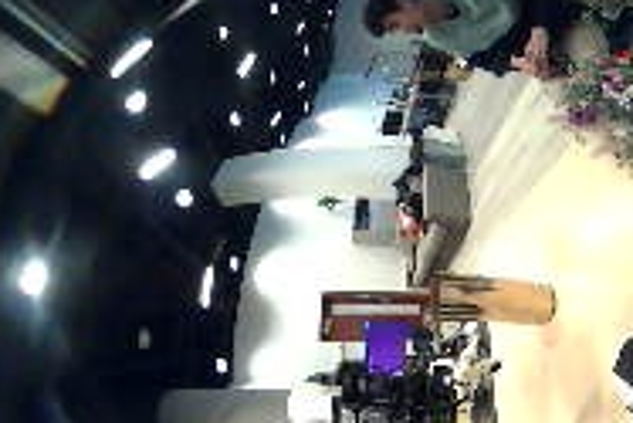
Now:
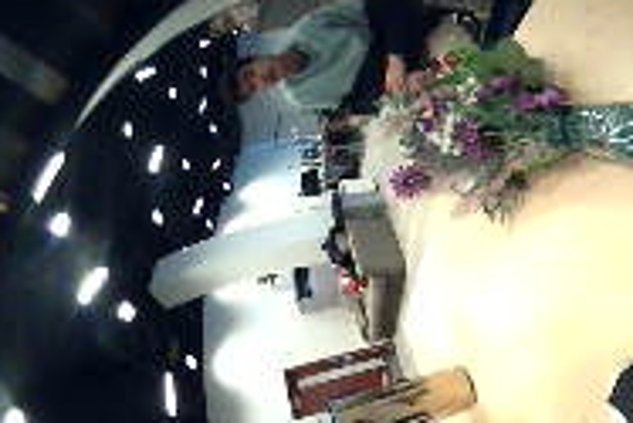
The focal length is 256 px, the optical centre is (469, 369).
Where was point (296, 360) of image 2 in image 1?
[336, 286]
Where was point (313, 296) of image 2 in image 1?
[369, 229]
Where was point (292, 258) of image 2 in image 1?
[360, 187]
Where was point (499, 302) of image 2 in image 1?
[608, 228]
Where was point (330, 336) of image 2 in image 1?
[375, 271]
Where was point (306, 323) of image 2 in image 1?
[355, 253]
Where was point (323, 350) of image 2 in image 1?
[365, 283]
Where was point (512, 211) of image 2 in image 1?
out of view
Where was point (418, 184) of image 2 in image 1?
[585, 119]
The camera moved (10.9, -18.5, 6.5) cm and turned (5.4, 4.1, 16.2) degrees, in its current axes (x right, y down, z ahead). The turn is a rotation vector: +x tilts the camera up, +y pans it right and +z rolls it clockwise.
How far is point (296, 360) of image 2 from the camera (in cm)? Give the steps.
Match in image 1: (336, 286)
Lens distortion: too large to triangulate
Depth ≈ 386.1 cm
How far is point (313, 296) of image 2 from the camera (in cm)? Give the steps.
Match in image 1: (369, 229)
Lens distortion: too large to triangulate
Depth ≈ 387.0 cm
